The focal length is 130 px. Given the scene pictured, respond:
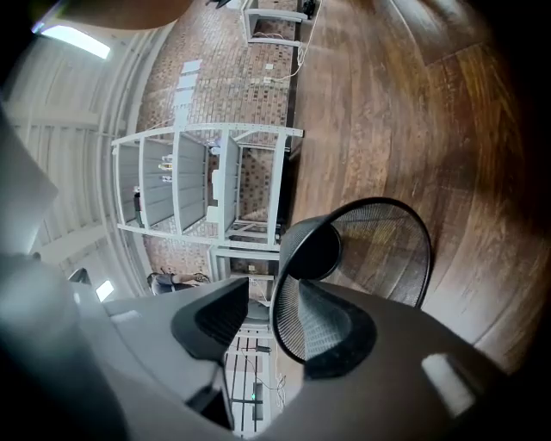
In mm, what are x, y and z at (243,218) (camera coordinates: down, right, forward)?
(4, -412, 1657)

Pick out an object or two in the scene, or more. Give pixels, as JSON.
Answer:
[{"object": "wastebasket", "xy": [379, 251]}]

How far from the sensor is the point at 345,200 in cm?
36.8

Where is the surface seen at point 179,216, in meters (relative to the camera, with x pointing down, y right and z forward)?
(-0.012, -0.831, 0.984)

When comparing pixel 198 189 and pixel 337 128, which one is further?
pixel 198 189

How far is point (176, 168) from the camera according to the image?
0.861 m

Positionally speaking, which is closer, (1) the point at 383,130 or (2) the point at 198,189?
(1) the point at 383,130

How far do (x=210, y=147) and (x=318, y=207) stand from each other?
4.890 ft

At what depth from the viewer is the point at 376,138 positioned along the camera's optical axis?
0.761 feet

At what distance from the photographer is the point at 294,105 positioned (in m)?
1.250

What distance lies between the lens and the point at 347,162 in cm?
36.0

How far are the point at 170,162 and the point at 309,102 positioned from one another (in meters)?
1.224

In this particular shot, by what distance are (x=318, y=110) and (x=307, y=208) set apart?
572mm

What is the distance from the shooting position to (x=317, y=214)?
58.5cm

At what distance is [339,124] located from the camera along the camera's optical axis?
391 mm

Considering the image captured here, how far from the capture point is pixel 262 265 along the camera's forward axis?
6.156 feet

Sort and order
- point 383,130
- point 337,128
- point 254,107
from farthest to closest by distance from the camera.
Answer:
point 254,107 > point 337,128 > point 383,130

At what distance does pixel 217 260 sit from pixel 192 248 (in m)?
0.874
